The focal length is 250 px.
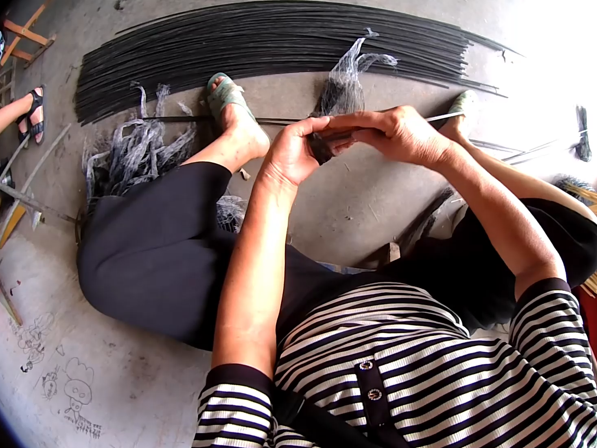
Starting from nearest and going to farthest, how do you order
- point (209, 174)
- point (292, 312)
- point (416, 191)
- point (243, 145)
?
point (292, 312) < point (209, 174) < point (243, 145) < point (416, 191)

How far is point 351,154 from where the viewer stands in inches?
22.50

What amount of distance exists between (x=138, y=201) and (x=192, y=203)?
3.49 inches

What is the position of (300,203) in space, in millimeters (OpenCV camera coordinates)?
(6, -53, 638)

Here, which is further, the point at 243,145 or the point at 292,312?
the point at 243,145

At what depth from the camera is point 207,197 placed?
15.70 inches

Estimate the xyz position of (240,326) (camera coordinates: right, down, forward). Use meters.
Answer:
(-0.071, 0.121, 0.276)

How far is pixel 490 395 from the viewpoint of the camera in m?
0.123

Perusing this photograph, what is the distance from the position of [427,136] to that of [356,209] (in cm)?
37.1

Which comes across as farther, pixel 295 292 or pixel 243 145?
pixel 243 145

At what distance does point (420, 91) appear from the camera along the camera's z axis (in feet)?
1.607

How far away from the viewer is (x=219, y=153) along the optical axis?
1.440 feet

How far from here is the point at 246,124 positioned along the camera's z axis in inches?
19.10

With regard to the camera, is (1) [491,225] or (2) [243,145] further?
(2) [243,145]

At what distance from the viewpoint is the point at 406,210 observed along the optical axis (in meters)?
0.624

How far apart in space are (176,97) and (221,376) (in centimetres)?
61.5

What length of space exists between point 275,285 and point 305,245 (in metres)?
0.370

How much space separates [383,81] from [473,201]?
0.385 meters

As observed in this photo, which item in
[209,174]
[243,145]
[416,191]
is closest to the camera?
[209,174]

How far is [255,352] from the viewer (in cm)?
25.8

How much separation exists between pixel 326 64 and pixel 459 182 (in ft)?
1.345

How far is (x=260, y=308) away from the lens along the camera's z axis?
0.295 m

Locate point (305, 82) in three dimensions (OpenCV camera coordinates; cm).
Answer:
(0.8, -31.9, 50.2)
